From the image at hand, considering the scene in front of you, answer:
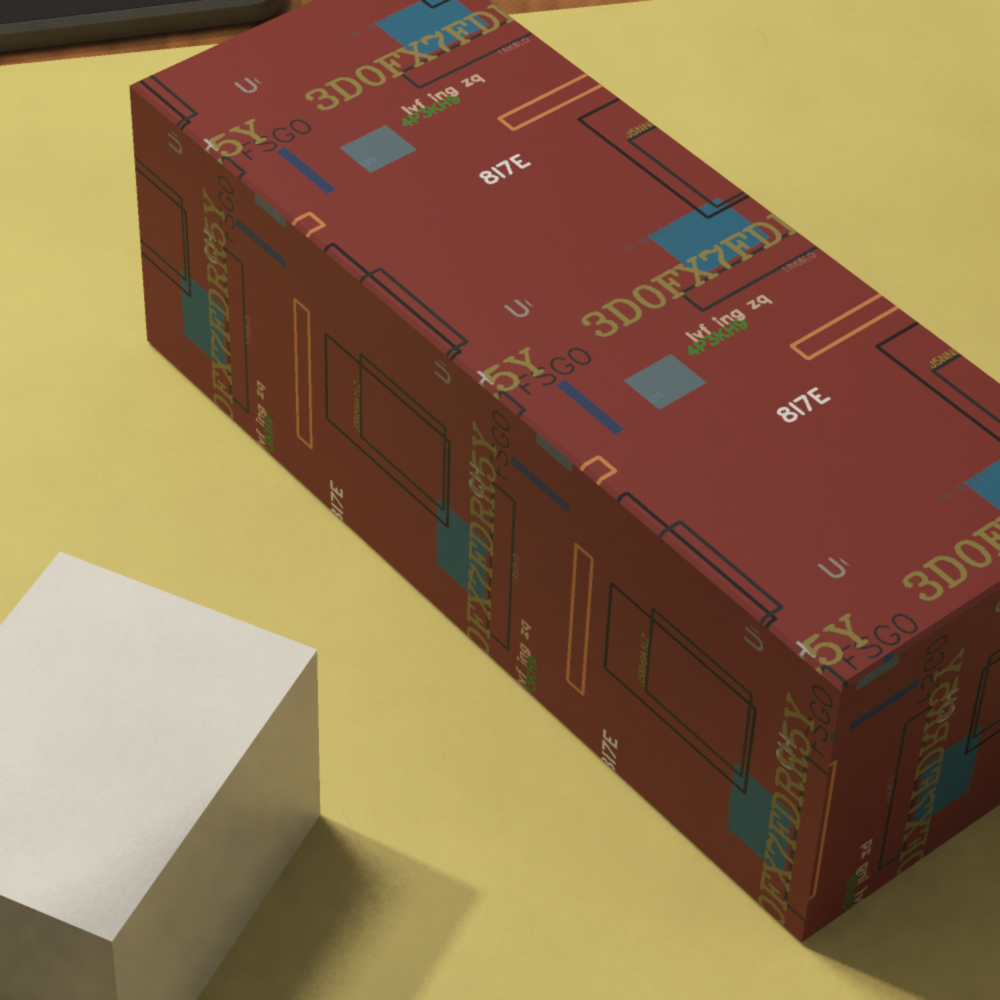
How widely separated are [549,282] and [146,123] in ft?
0.311

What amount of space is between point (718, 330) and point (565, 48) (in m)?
0.189

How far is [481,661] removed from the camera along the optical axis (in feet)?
2.013

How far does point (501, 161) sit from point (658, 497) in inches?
3.70

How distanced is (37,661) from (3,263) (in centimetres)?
16.4

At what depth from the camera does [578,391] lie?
1.858 feet

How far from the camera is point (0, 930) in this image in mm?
522

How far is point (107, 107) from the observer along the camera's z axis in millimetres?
730

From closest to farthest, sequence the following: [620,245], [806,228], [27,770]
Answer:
[27,770], [620,245], [806,228]

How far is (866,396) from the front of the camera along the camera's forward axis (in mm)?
567

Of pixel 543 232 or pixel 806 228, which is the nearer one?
pixel 543 232

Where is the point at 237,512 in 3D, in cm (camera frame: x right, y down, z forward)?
(-5.3, 0.3, 64.0)

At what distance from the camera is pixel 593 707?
23.21 inches

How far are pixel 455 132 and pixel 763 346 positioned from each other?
0.082 m

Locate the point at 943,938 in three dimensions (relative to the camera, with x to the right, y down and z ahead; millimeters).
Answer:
(80, 79, 570)

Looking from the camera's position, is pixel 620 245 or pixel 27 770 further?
pixel 620 245

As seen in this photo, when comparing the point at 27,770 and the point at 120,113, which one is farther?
the point at 120,113

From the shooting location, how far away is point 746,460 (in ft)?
1.821

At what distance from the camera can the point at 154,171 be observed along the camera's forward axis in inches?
24.95

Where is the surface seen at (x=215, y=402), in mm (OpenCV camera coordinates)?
(-59, -20, 660)

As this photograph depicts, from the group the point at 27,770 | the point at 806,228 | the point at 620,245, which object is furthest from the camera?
the point at 806,228

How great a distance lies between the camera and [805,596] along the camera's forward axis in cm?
53.3

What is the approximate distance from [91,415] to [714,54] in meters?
0.185
